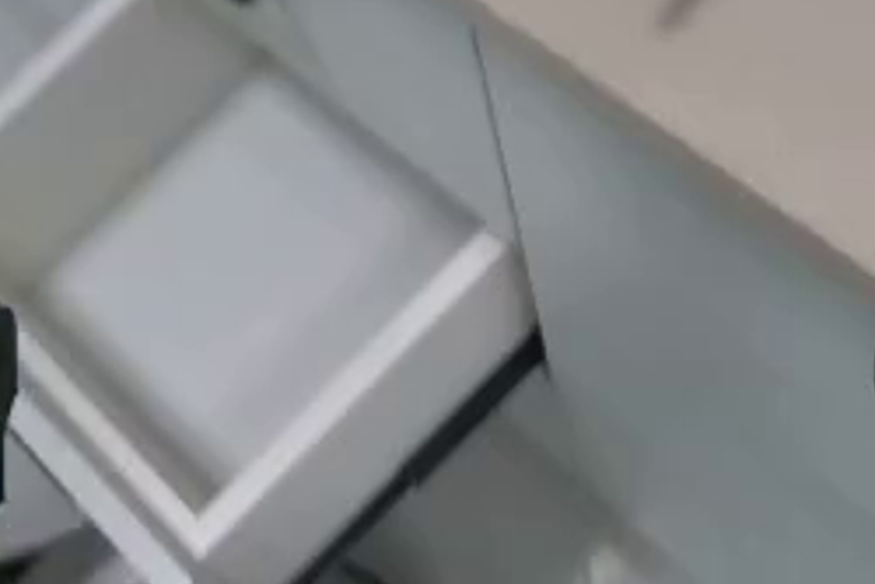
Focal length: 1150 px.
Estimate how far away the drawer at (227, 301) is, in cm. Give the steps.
Physical span: about 34.0 cm
Opposite edges: (20, 75), (389, 477)
Apparent span = sqrt((389 - 20)^2 + (477 - 75)^2) = 546 px
Distance from the camera = focal length * physical span / apparent span = 1150 * 34.0 / 546 = 71.6 cm
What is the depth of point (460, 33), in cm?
41.1
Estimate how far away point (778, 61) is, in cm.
33.1
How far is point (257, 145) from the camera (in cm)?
83.4
